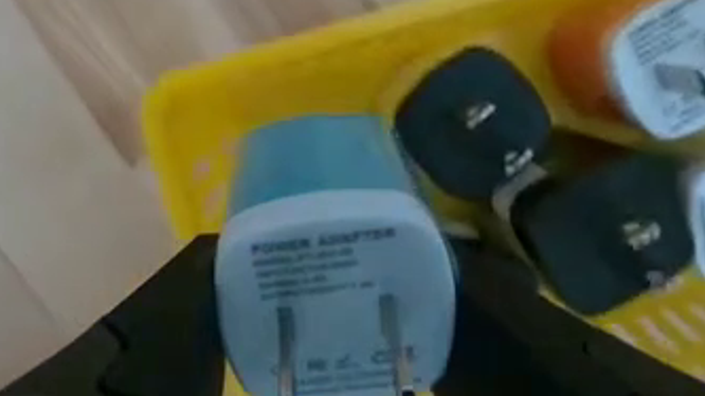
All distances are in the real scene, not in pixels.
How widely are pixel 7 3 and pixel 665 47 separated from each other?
0.532 ft

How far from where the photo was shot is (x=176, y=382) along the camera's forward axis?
2.63 inches

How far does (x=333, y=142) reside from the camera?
0.100 metres

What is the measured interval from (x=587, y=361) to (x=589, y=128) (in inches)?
4.74

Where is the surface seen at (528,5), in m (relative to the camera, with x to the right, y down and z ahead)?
(0.042, -0.047, 0.171)

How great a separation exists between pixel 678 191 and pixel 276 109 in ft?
0.302

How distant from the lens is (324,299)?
8.8cm

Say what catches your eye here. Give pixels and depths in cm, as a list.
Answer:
- light-blue charger (333, 267): 8.6 cm

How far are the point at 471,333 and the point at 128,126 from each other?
0.127 metres

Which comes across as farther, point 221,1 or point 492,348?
point 221,1

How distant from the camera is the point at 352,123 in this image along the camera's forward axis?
0.107m

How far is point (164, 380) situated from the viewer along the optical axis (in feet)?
0.208

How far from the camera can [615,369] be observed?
0.232ft

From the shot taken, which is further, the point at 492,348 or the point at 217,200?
the point at 217,200

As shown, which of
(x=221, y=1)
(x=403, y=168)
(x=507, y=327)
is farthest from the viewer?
(x=221, y=1)

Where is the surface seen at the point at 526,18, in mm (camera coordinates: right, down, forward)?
(42, -45, 175)

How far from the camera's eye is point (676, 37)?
0.526 ft

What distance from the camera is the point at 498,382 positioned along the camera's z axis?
0.081 meters
